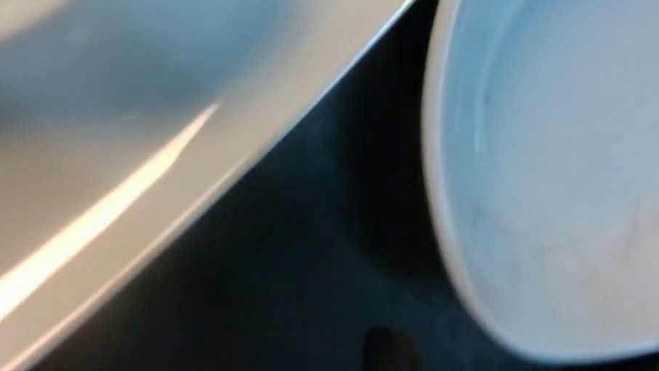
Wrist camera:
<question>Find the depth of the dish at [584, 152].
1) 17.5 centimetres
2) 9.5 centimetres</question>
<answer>1)</answer>
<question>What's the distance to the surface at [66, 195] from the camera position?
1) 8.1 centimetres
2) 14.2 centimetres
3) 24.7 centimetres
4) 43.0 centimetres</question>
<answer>2)</answer>
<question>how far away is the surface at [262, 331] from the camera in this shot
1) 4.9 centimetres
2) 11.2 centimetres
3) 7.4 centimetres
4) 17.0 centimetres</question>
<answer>4)</answer>
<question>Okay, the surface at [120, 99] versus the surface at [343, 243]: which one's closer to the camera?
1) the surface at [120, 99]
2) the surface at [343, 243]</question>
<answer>1)</answer>
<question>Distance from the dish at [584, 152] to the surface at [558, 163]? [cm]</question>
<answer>0.9 centimetres</answer>
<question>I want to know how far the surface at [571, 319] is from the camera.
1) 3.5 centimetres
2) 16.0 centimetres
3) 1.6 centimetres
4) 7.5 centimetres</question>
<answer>2)</answer>
